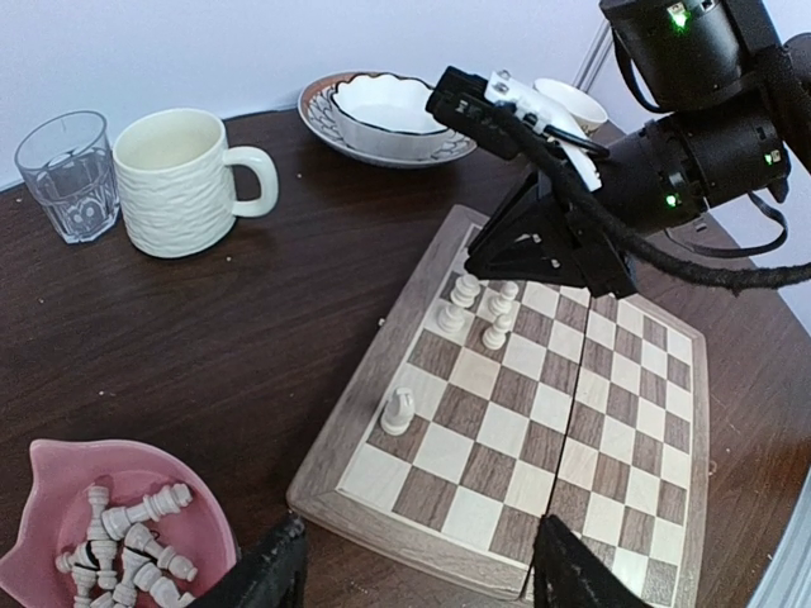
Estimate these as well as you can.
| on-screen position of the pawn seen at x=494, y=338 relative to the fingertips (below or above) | above |
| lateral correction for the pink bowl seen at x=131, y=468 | left |
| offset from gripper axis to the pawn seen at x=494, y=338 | right: 5.0 cm, down: 4.7 cm |
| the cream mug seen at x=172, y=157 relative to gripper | left: 21.0 cm, up: 8.4 cm, forward: 26.6 cm |
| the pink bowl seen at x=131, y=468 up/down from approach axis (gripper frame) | down: 6.9 cm |
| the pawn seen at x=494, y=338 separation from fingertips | 20.8 cm |
